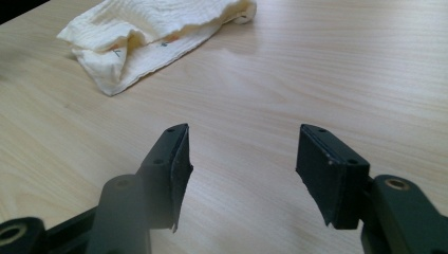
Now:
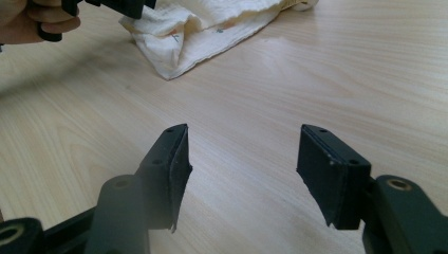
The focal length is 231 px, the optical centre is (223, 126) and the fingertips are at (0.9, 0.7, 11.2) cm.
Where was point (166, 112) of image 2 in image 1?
[107, 130]
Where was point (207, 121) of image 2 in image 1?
[149, 135]
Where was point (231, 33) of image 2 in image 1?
[175, 46]
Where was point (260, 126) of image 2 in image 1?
[201, 136]
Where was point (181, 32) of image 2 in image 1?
[123, 47]
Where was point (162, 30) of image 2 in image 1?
[101, 45]
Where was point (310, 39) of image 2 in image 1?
[250, 50]
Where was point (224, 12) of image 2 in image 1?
[167, 26]
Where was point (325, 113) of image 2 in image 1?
[262, 119]
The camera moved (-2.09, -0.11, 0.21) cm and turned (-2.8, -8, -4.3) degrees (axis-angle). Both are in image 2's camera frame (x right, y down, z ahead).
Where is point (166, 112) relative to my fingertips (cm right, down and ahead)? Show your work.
Match in image 1: (107, 130)
Lens distortion: small
Without the rotation = (107, 130) rotated by (2.8, 8, 4.3) degrees = (145, 112)
Parallax in x = 145 - 166 = -21 px
Pixels from centre = 145 - 223 = -78 px
Depth = (focal length * move right - pixels from centre * move ahead) / parallax = (231 * (-2.09) - (-78) * 0.21) / (-21) = (-482.79 - (-16.38)) / (-21) = -466.41 / (-21) = 22.2 cm
Right of the camera = (x - centre x) * depth / focal length = (166 - 223) * 22.2 / 231 = -5.5 cm
Down from the camera = (y - centre y) * depth / focal length = (112 - 126) * 22.2 / 231 = -1.3 cm
From the fingertips = (right, down, depth) - fingertips = (-5.5, -1.3, 22.2) - (0.9, 0.7, 11.2) = (-6.4, -2.0, 11.0) cm
Would closing now pinch that exact spot? no
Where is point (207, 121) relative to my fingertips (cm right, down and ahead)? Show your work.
Match in image 1: (149, 135)
Lens distortion: small
Without the rotation = (149, 135) rotated by (2.8, 8, 4.3) degrees = (183, 119)
Parallax in x = 183 - 207 = -24 px
Pixels from centre = 183 - 223 = -40 px
Depth = (focal length * move right - pixels from centre * move ahead) / parallax = (231 * (-2.09) - (-40) * 0.21) / (-24) = (-482.79 - (-8.4)) / (-24) = -474.39 / (-24) = 19.8 cm
Right of the camera = (x - centre x) * depth / focal length = (207 - 223) * 19.8 / 231 = -1.4 cm
Down from the camera = (y - centre y) * depth / focal length = (121 - 126) * 19.8 / 231 = -0.4 cm
From the fingertips = (right, down, depth) - fingertips = (-1.4, -0.4, 19.8) - (0.9, 0.7, 11.2) = (-2.3, -1.1, 8.6) cm
Would closing now pinch that exact spot? no
